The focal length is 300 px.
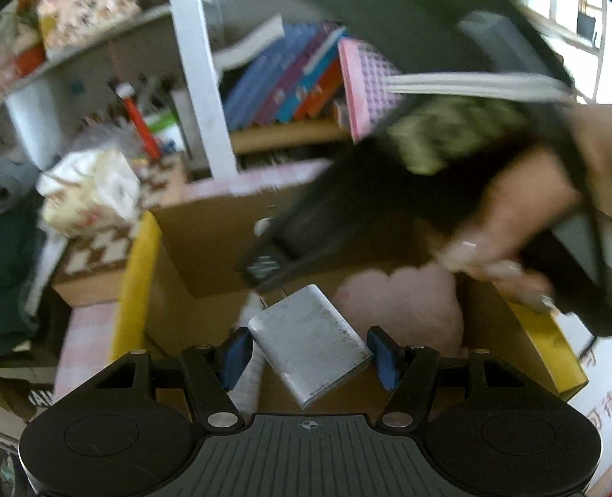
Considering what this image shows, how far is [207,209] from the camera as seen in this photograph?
0.227 metres

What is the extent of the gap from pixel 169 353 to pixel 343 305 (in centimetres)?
13.6

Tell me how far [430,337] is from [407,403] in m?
0.129

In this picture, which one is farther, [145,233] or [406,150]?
[145,233]

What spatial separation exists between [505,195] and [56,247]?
1.556ft

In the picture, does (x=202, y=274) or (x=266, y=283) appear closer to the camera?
(x=266, y=283)

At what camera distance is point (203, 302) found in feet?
0.937

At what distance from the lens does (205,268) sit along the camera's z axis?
0.868 ft

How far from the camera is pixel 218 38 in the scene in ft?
1.711

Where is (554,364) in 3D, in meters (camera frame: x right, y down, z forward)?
(0.133, 0.060, 0.108)

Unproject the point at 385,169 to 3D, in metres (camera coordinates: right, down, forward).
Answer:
(0.018, -0.018, 0.065)

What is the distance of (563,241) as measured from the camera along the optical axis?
0.070 meters

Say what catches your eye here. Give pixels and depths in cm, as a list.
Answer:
- tissue pack (91, 193): 28.0 cm

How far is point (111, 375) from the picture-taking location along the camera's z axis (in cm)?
7.1

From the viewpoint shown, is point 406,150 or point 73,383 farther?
point 73,383

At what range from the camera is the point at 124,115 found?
1.683 ft

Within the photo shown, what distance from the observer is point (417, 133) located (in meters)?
0.058

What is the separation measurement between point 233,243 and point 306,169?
250 mm
